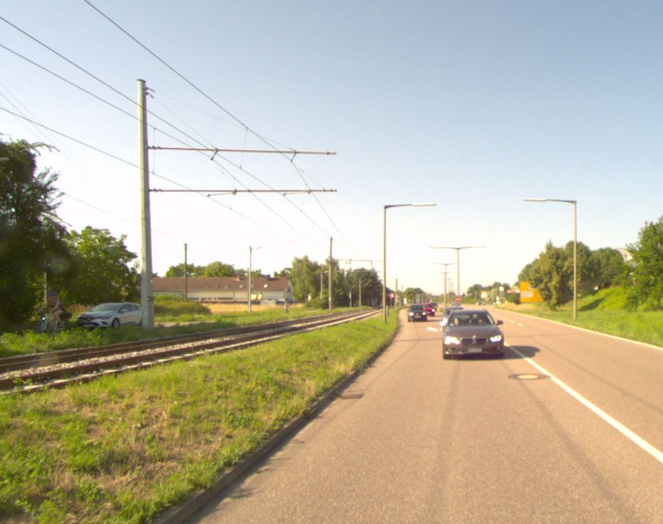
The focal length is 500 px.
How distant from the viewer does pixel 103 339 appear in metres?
19.1

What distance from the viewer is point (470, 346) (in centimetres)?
1366

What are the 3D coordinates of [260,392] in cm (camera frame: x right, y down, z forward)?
(-100, 211, 828)

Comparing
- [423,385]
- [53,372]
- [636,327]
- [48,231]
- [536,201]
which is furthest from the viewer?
[536,201]

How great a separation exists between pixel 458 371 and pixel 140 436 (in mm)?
8260

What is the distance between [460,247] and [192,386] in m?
59.3

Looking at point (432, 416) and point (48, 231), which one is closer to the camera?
point (432, 416)

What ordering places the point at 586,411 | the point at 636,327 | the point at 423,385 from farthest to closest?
the point at 636,327
the point at 423,385
the point at 586,411

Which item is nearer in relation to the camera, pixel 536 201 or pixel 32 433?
pixel 32 433

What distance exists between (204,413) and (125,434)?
1312 mm

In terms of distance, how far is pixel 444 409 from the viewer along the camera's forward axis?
7.69 metres

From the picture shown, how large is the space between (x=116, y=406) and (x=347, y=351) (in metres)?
8.94

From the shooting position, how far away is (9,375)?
11667mm

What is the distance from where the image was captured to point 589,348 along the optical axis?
15.3 meters

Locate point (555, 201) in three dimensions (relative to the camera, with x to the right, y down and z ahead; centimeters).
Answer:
(1616, -446, 3328)

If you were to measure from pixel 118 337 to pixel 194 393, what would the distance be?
13700 millimetres

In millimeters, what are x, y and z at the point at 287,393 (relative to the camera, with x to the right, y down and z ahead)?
(-614, 2187, 8446)

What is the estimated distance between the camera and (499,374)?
35.8 ft

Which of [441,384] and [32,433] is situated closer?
[32,433]

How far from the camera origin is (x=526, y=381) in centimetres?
981

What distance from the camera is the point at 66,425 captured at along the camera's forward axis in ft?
18.7

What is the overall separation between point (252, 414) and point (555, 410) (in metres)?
4.50

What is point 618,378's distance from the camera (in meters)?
9.34
